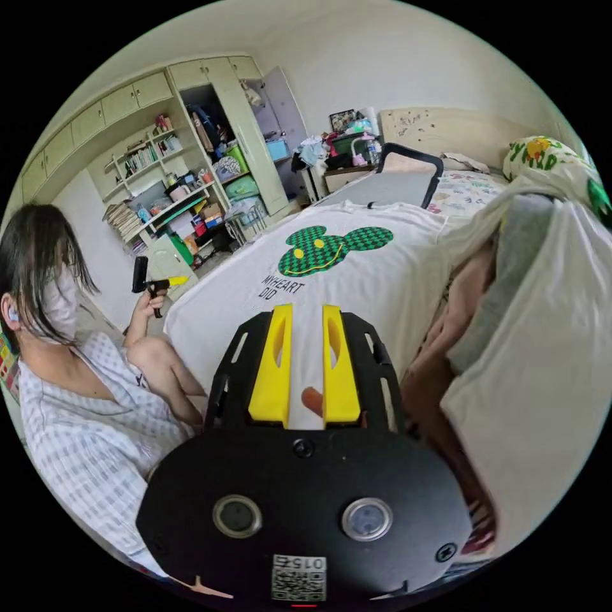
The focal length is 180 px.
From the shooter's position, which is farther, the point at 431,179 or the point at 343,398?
the point at 431,179

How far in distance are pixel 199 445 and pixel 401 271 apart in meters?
0.314

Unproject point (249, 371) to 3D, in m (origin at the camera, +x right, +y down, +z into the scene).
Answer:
(-0.026, 0.027, 0.074)

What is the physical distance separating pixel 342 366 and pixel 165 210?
2.240 meters

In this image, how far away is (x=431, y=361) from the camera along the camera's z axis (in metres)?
0.149

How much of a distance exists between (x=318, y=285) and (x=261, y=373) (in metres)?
0.246

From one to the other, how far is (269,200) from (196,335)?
2.350 metres

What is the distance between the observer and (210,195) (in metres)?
1.706

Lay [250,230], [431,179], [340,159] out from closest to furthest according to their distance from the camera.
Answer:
[431,179] → [340,159] → [250,230]

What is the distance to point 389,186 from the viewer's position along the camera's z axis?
0.696 metres

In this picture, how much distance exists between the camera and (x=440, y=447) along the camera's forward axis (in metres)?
0.100

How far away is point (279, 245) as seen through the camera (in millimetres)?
488

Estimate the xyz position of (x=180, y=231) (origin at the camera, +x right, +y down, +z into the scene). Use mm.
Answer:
(-1515, -938, 1711)

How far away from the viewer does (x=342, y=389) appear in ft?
0.222

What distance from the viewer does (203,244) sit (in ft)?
6.710

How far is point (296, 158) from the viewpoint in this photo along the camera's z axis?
1554 millimetres

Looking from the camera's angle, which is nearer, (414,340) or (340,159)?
(414,340)

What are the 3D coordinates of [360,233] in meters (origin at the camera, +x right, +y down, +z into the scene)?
(0.126, -0.186, 0.397)

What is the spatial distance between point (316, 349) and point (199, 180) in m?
2.386

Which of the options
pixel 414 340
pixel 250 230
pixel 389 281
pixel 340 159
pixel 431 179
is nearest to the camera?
pixel 414 340

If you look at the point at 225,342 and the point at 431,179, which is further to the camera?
the point at 431,179

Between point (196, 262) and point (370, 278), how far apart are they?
252.3 centimetres

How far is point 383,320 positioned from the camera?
22.2cm
